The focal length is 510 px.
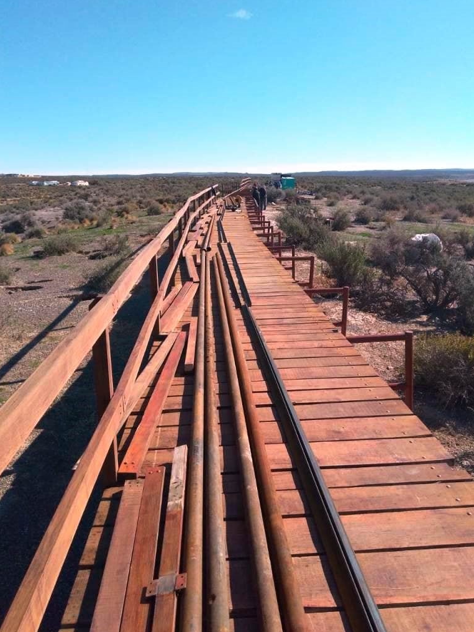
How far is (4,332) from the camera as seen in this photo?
349 inches

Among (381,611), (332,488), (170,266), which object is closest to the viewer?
(381,611)

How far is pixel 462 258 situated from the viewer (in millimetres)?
14675

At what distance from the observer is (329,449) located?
9.89ft

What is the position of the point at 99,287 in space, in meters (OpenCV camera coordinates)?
(-3.15, -0.66, 11.72)

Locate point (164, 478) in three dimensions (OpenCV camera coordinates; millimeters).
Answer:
(-375, 839, 2637)

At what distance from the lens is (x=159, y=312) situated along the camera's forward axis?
16.5 feet

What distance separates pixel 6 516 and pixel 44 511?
292 mm

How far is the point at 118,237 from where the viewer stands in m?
18.0

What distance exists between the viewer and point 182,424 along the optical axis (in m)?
3.27

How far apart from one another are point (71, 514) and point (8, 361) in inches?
249

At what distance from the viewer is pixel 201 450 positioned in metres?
2.79

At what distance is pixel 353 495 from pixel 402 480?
317 mm

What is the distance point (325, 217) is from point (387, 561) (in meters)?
24.7

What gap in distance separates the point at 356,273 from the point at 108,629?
10.8 metres

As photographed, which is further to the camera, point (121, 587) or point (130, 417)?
point (130, 417)

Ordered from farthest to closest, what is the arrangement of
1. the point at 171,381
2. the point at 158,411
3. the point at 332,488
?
the point at 171,381
the point at 158,411
the point at 332,488

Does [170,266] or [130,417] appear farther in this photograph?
[170,266]

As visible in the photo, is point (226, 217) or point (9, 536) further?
point (226, 217)

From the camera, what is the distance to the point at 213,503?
92.8 inches

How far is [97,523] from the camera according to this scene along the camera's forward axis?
2.39 meters

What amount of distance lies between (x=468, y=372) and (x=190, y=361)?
13.4ft

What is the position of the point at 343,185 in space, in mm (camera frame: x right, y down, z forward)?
(14288, -17550, 68730)
